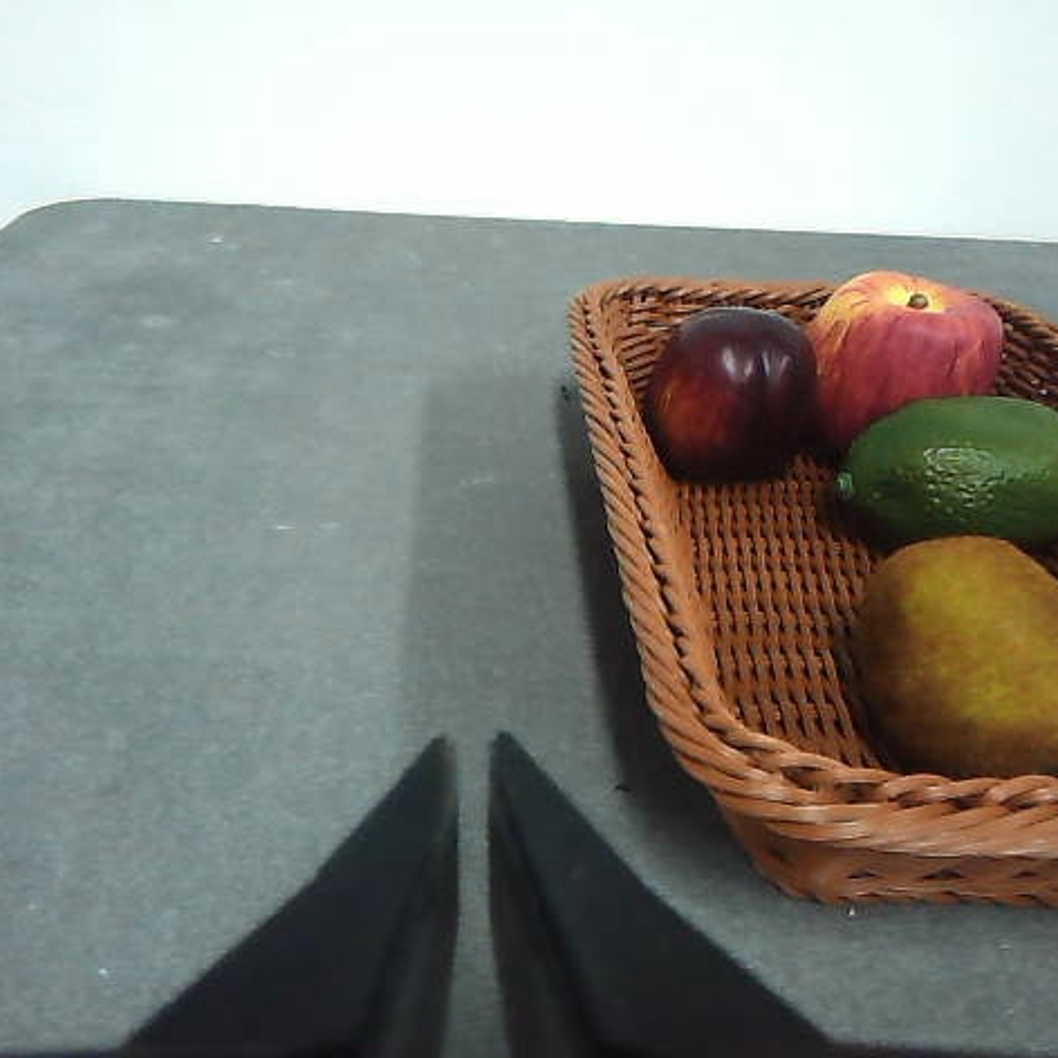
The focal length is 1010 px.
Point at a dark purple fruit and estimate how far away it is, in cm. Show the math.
Location: (729, 391)
Edge pixels: (646, 393), (814, 393)
Size in the image = 814 - 646 = 168 px
Actual size ≈ 6.1 cm
Depth = focal length · actual size / size in the image = 1010 · 6.1 / 168 = 36.7 cm
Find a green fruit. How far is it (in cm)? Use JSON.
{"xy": [969, 467], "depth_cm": 32.6}
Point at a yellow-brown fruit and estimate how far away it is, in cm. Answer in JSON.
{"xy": [985, 657], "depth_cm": 25.3}
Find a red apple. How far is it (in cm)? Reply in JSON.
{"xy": [902, 348], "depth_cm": 36.5}
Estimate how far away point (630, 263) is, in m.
0.64
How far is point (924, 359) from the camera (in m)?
0.36
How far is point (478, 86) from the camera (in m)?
0.66
